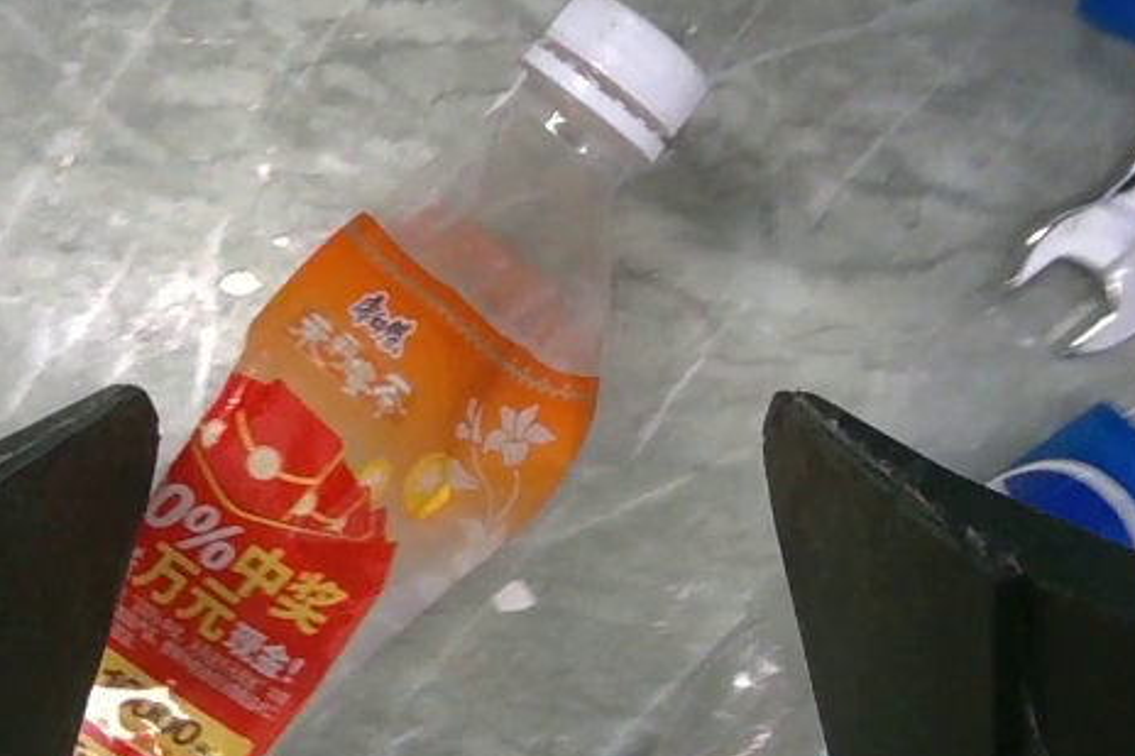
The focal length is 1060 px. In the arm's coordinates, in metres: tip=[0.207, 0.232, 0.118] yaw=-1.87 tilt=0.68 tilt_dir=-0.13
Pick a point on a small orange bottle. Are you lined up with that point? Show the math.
Small orange bottle: pixel (392, 431)
Where the gripper would land if lowered vertically: (472, 389)
Gap right in the image ≈ -0.010 m
Gap up in the image ≈ -0.003 m
Image right, in the arm's axes = (cos(yaw), sin(yaw)) = (cos(-1.87), sin(-1.87)) = (-0.295, -0.956)
Image up, in the arm's axes = (-sin(yaw), cos(yaw)) = (0.956, -0.295)
Move = gap right × image right + gap up × image up = -0.010 × (-0.295, -0.956) + (-0.003) × (0.956, -0.295) = (0.000, 0.010) m
Target = tip + move = (0.207, 0.232) + (0.000, 0.010) = (0.207, 0.242) m
Distance to move = √(0.000² + 0.010²) = 0.010 m
Lined up (within 0.02 m)? 0.010 < 0.02, so yes
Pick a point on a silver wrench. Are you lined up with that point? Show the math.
Silver wrench: pixel (1111, 236)
Where the gripper would land if lowered vertically: (472, 389)
Gap right in the image ≈ 0.129 m
Gap up in the image ≈ 0.009 m
Image right, in the arm's axes = (cos(yaw), sin(yaw)) = (cos(-1.87), sin(-1.87)) = (-0.295, -0.956)
Image up, in the arm's axes = (-sin(yaw), cos(yaw)) = (0.956, -0.295)
Move = gap right × image right + gap up × image up = 0.129 × (-0.295, -0.956) + 0.009 × (0.956, -0.295) = (-0.029, -0.126) m
Target = tip + move = (0.207, 0.232) + (-0.029, -0.126) = (0.178, 0.106) m
Distance to move = √((-0.029)² + (-0.126)²) = 0.129 m
Lined up (within 0.02 m)? 0.129 ≥ 0.02, so no
